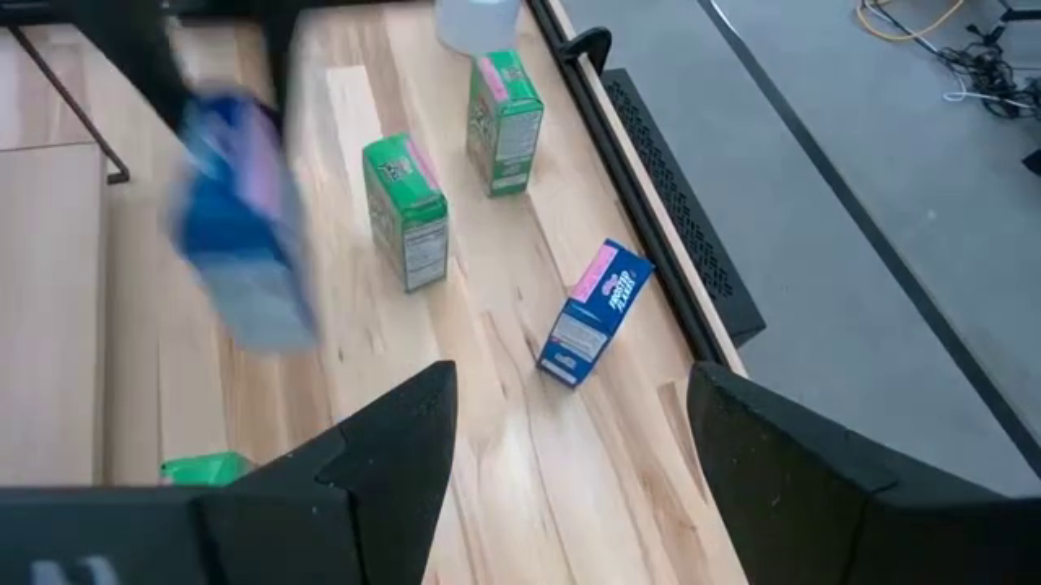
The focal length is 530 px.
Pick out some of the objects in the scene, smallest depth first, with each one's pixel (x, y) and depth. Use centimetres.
green cereal box: [407, 205]; 38.4 cm
green cereal box: [506, 111]; 44.8 cm
black cable bundle: [984, 69]; 243.9 cm

